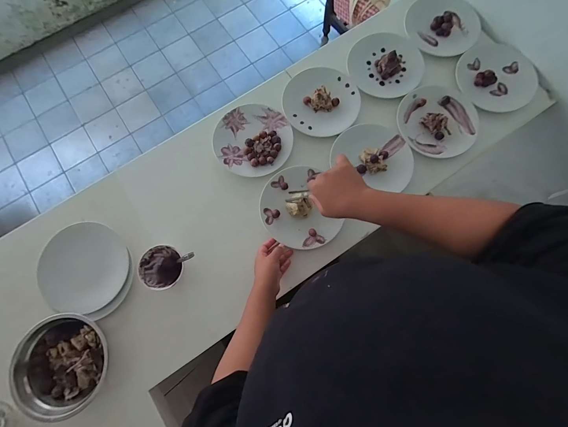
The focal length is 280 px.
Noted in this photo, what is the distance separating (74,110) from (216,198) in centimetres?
159.2

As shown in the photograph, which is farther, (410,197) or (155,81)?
(155,81)

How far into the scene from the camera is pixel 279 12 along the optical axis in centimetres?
195.6

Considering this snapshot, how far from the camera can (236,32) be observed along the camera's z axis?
1.91 metres

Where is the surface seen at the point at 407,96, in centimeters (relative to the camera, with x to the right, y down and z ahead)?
(33.5, -31.6, 76.8)

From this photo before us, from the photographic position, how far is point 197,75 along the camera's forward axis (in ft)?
5.94

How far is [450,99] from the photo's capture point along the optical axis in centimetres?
77.1

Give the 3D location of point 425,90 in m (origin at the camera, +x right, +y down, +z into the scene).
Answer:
(0.387, -0.338, 0.777)

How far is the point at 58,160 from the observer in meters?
1.73

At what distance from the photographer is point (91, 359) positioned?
1.981 feet

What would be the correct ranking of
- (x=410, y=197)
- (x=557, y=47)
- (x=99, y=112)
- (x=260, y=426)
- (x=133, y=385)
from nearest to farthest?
1. (x=260, y=426)
2. (x=410, y=197)
3. (x=133, y=385)
4. (x=557, y=47)
5. (x=99, y=112)

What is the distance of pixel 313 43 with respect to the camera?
1883 millimetres

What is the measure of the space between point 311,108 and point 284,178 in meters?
0.22

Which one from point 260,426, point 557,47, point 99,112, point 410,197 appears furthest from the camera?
point 99,112

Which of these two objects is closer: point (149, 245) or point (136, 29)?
point (149, 245)

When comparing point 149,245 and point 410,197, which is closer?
point 410,197

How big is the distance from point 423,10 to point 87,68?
79.92 inches

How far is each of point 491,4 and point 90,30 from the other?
7.674 feet

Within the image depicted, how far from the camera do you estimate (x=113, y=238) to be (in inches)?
26.41

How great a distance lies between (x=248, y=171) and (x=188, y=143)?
19.2 centimetres

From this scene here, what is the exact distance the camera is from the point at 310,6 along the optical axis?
1.96m

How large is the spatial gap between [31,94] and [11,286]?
184.8 cm

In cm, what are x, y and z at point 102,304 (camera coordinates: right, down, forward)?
(-41.5, 20.8, 64.9)
